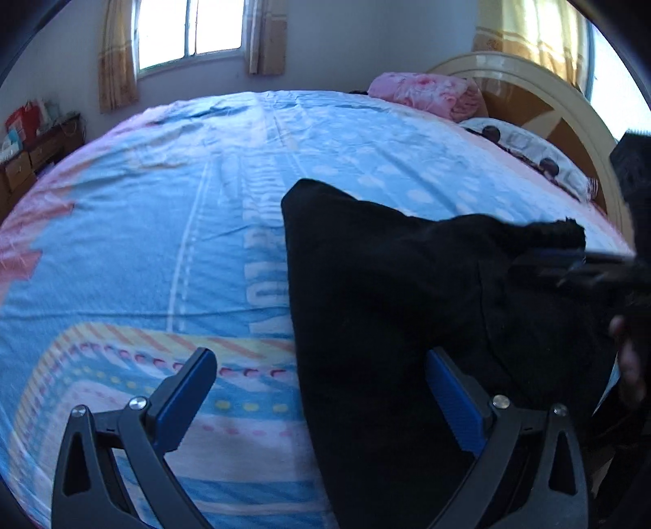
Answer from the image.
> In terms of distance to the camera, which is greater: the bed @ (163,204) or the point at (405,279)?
The bed @ (163,204)
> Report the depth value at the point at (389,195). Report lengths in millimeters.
About 248mm
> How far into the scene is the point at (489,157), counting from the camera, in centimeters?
About 50.3cm
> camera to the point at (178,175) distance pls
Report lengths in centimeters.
About 26.3cm
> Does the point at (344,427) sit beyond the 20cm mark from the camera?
No
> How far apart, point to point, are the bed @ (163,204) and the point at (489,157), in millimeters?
About 737mm
